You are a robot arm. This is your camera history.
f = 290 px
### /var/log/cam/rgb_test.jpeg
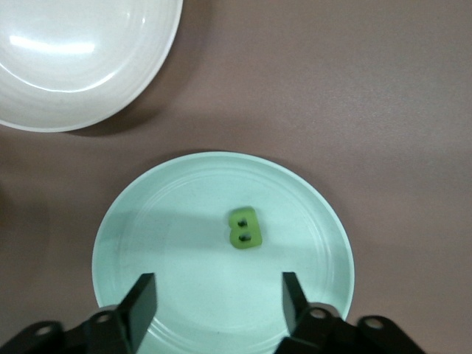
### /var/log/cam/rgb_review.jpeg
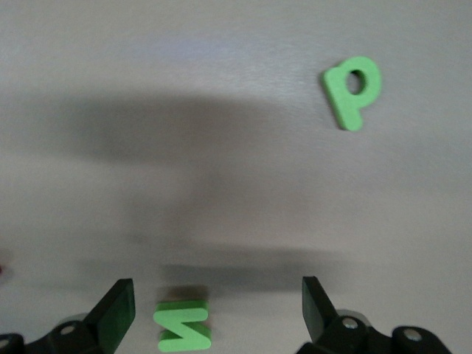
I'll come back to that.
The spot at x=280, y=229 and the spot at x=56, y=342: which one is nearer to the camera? the spot at x=56, y=342
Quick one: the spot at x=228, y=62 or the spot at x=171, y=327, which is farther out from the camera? the spot at x=171, y=327
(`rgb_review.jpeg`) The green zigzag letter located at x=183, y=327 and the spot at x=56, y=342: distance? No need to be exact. about 8 centimeters
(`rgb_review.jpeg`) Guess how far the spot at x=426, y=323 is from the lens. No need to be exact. about 18 centimeters
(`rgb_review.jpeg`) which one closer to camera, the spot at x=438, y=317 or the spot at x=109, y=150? the spot at x=109, y=150
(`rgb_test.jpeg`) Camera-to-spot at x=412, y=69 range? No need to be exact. about 20 centimeters
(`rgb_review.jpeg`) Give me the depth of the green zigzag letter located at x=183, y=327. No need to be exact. about 16 centimeters
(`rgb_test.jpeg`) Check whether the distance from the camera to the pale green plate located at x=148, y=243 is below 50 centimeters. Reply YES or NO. YES
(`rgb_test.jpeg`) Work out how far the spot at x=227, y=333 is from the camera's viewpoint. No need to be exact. about 25 centimeters
